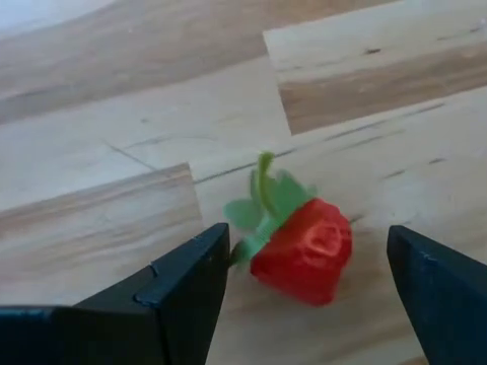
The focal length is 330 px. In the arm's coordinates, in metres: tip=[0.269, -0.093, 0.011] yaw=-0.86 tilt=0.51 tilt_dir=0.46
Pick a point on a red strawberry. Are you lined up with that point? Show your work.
Red strawberry: pixel (303, 248)
Where the gripper would land: (307, 242)
Offset right in the image ≈ -0.005 m
Offset up in the image ≈ -0.001 m
Image right, in the arm's axes = (cos(yaw), sin(yaw)) = (cos(-0.86), sin(-0.86)) = (0.652, -0.758)
Image up, in the arm's axes = (-sin(yaw), cos(yaw)) = (0.758, 0.652)
Move = offset right × image right + offset up × image up = -0.005 × (0.652, -0.758) + (-0.001) × (0.758, 0.652) = (-0.004, 0.003) m
New position = tip + move = (0.269, -0.093) + (-0.004, 0.003) = (0.265, -0.090) m
Length of the move = √((-0.004)² + 0.003²) = 0.005 m
Lined up (within 0.02 m)? 0.005 < 0.02, so yes
